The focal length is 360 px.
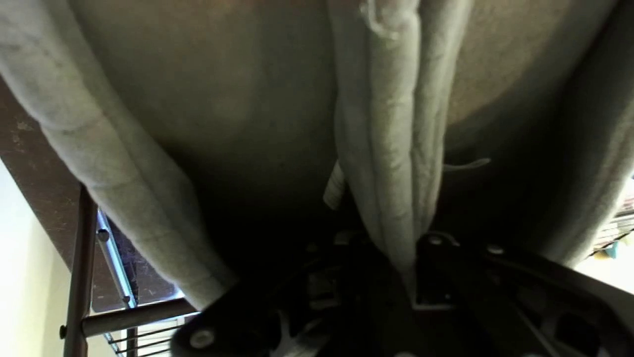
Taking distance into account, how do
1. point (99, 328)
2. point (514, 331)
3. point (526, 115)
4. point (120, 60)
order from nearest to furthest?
1. point (514, 331)
2. point (120, 60)
3. point (526, 115)
4. point (99, 328)

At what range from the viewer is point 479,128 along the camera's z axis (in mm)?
147

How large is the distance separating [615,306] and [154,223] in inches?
5.25

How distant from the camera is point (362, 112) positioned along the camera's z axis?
0.364ft

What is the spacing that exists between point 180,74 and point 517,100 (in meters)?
0.123

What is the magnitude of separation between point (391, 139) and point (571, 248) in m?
0.093

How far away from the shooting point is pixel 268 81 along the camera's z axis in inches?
4.64

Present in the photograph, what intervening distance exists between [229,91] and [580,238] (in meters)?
0.142

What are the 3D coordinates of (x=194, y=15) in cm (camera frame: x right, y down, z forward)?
(-3.5, -4.6, 10.2)

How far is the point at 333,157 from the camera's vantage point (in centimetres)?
14.1

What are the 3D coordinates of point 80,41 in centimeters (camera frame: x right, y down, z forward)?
(-6.5, -3.8, 9.9)

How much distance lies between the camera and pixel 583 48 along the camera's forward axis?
131 millimetres

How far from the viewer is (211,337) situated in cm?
8.4

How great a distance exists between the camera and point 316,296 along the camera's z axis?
4.72 inches

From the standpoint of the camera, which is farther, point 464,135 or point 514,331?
point 464,135

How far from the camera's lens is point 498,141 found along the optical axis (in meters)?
0.153

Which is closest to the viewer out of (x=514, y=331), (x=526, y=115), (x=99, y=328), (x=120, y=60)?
(x=514, y=331)

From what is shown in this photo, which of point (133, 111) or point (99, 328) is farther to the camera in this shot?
point (99, 328)

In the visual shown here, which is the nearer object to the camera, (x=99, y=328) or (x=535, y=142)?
(x=535, y=142)

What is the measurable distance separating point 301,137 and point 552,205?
10.8 cm

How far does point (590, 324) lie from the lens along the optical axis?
0.319 feet

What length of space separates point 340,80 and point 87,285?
0.269 m

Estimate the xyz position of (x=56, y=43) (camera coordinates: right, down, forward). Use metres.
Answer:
(-0.068, -0.036, 0.094)
